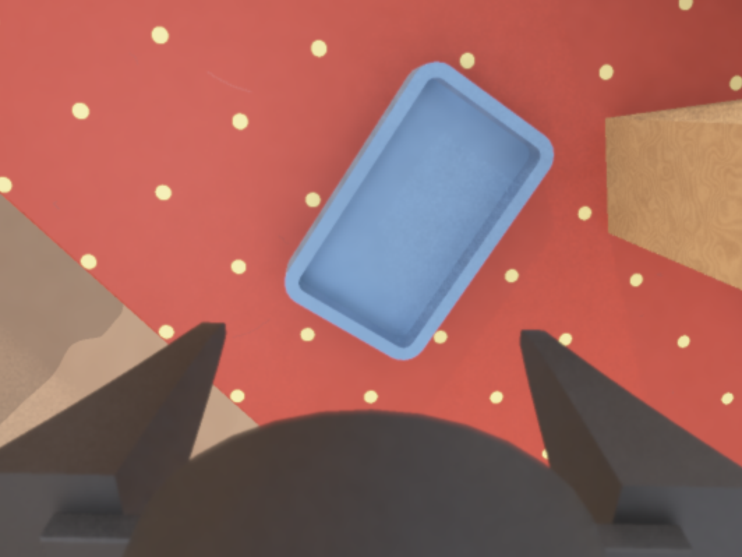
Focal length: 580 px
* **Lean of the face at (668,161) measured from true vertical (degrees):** 0
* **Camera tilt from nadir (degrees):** 18
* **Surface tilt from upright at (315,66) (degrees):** 90
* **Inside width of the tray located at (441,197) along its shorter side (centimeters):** 7
